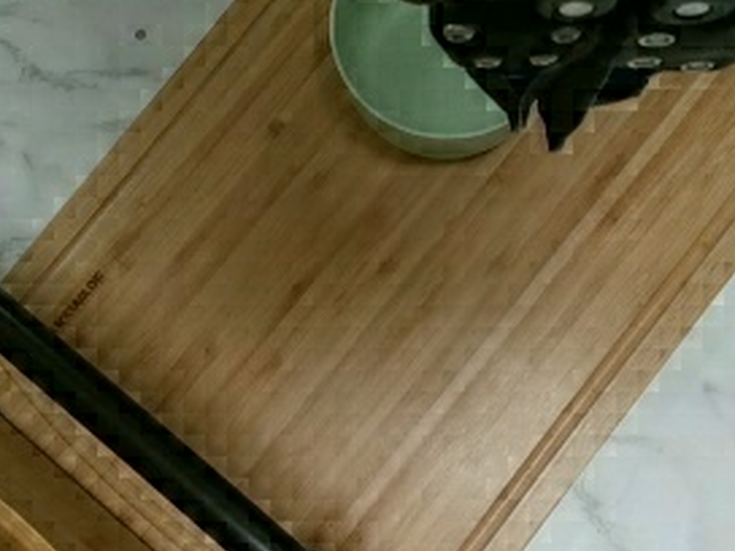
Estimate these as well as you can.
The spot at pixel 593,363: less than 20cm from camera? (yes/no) no
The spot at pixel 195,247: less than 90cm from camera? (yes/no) yes
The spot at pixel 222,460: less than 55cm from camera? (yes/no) yes
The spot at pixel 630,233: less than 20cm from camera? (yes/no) no
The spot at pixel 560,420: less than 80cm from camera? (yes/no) yes
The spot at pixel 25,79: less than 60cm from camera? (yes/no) yes
